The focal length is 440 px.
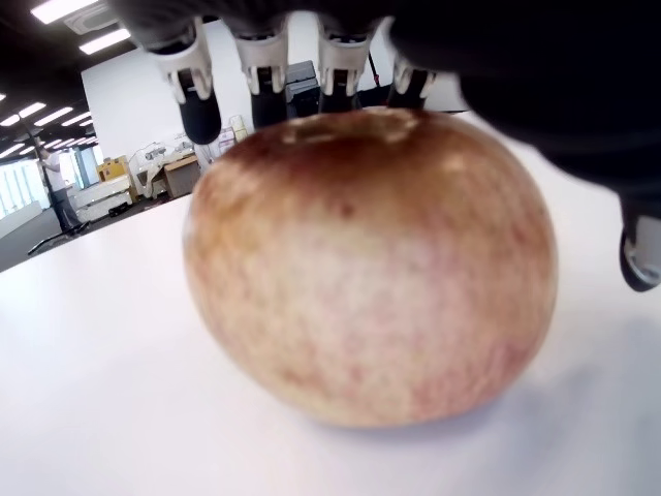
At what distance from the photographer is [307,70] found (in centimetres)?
494.7

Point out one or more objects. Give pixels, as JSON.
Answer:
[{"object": "apple", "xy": [372, 268]}]
